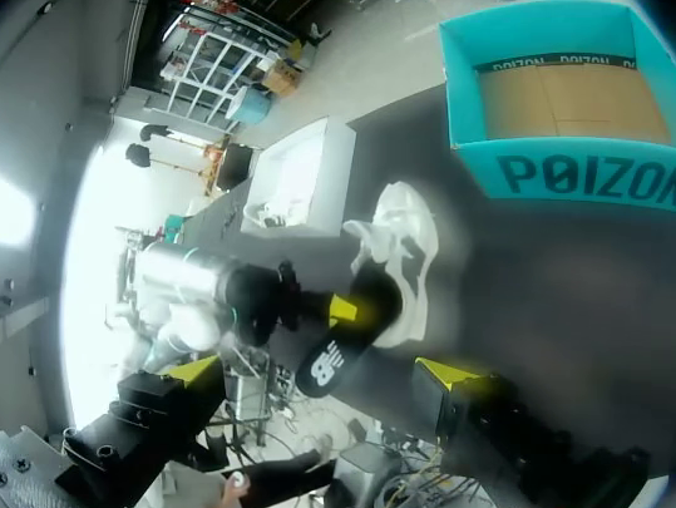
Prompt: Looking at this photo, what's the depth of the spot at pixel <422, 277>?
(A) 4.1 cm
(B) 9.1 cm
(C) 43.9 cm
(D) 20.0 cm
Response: C

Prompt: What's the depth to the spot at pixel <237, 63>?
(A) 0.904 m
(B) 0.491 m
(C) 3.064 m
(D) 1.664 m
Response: C

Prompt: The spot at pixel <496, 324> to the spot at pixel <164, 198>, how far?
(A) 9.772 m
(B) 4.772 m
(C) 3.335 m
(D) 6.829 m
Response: B

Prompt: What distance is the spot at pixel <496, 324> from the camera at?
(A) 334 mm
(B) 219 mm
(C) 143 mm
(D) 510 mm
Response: A

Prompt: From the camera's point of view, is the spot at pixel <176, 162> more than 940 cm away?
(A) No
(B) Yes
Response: A

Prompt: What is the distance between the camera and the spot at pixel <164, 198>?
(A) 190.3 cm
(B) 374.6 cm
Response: B

